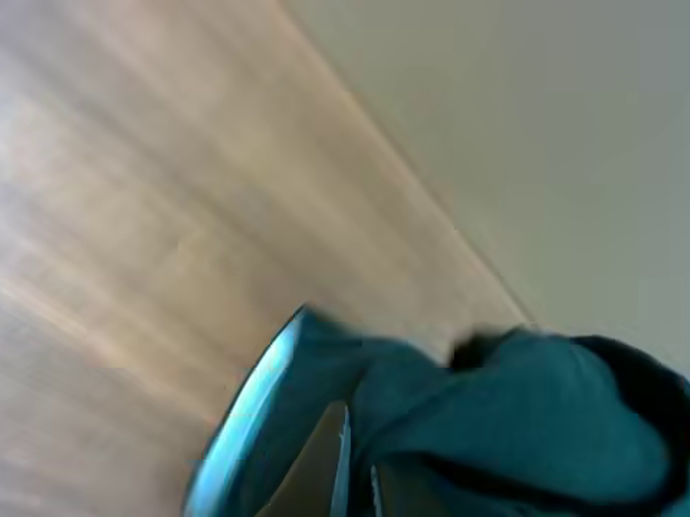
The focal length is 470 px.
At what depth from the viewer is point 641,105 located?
1.358ft

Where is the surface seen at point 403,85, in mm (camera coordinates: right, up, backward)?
(62, 183, -490)

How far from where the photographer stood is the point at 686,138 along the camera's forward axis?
421 millimetres

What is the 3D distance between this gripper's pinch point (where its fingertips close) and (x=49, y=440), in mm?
234

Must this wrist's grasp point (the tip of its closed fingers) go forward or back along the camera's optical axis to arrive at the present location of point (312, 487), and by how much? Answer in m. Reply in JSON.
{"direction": "back", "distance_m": 0.034}

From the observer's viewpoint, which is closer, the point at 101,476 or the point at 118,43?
the point at 101,476

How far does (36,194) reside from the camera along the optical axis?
278 millimetres

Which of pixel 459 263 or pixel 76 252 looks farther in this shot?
pixel 459 263

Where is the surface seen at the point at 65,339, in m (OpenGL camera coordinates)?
(-0.159, -0.046, -0.270)

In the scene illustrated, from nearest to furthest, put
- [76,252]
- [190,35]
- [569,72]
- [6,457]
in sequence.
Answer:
[6,457] → [76,252] → [190,35] → [569,72]

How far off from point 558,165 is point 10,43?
48.1 centimetres

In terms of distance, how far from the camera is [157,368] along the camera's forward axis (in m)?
0.302

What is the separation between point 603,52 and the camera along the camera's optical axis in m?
0.393

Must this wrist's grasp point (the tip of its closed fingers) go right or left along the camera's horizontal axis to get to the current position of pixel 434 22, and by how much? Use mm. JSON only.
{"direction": "right", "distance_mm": 81}

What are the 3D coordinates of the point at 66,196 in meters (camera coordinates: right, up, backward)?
(-0.169, 0.038, -0.290)

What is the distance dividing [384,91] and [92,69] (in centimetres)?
28.7

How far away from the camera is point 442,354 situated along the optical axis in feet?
1.727

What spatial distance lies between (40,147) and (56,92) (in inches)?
1.58

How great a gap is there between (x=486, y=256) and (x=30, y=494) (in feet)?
1.814

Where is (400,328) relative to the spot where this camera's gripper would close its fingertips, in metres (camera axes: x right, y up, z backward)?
(0.055, -0.039, -0.389)

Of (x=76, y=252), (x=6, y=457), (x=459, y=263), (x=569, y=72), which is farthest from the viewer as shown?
(x=459, y=263)

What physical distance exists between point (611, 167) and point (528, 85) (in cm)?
12.8

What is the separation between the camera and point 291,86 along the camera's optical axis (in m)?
0.456

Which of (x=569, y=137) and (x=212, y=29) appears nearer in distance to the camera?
(x=212, y=29)

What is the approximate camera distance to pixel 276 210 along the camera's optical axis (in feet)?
1.327

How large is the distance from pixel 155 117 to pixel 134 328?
0.507 feet

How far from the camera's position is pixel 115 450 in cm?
27.4
